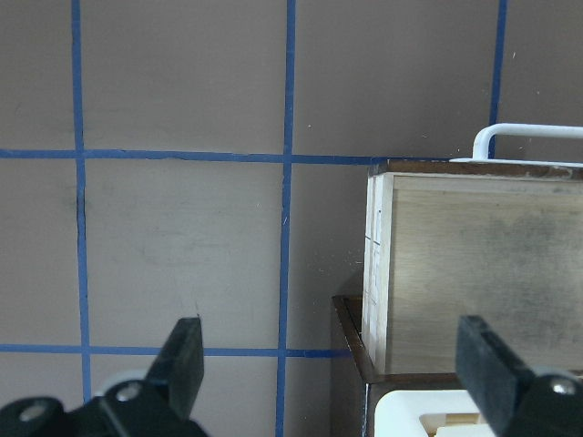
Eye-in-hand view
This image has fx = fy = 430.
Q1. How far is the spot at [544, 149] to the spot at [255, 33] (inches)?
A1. 14.4 in

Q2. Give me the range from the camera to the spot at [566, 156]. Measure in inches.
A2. 20.0 in

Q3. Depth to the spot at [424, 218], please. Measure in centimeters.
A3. 38.3 cm

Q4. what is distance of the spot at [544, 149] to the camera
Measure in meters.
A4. 0.506 m

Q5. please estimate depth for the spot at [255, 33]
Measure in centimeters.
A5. 47.8 cm

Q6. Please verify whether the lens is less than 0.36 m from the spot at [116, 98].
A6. no

